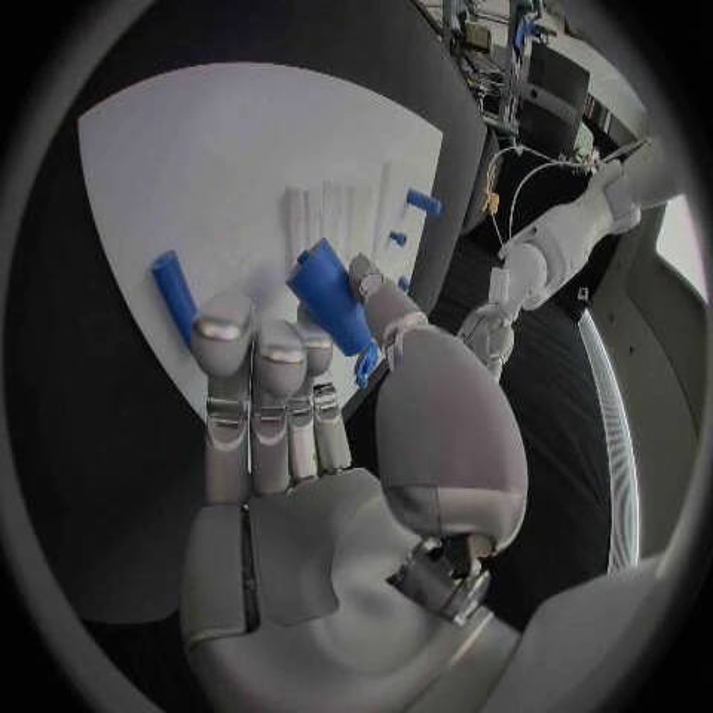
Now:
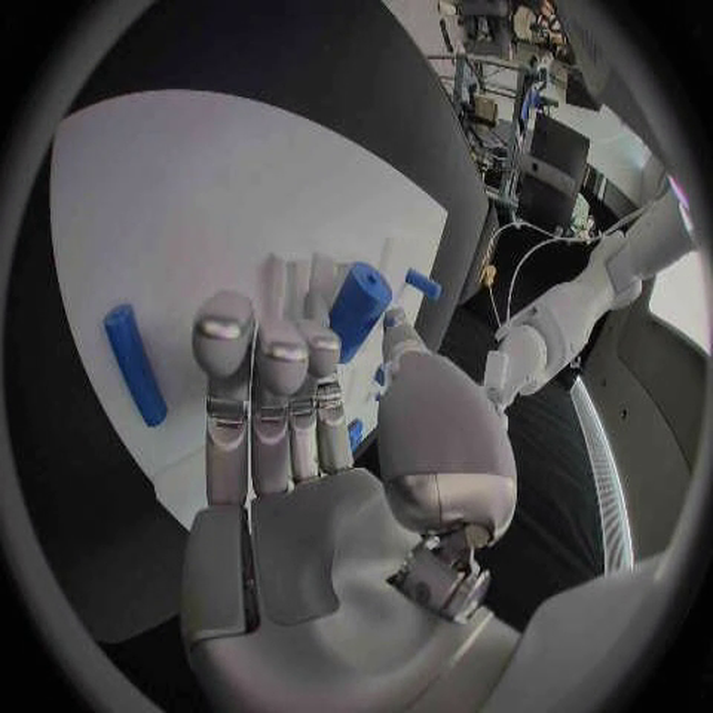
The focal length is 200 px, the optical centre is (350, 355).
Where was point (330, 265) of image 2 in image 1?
[339, 190]
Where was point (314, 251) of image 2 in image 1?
[323, 181]
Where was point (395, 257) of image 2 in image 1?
[395, 180]
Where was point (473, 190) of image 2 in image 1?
[470, 116]
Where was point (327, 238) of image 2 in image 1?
[334, 167]
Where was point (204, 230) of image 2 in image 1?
[230, 172]
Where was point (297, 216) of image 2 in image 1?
[308, 150]
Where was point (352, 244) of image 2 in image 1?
[356, 171]
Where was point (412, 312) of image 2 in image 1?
[415, 235]
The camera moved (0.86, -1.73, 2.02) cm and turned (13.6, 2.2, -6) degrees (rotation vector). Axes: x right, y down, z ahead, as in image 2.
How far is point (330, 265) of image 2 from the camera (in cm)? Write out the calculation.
Match in image 1: (339, 190)
Lens distortion: too large to triangulate
Depth ≈ 13.8 cm
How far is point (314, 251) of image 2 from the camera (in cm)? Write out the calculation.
Match in image 1: (323, 181)
Lens distortion: too large to triangulate
Depth ≈ 12.3 cm
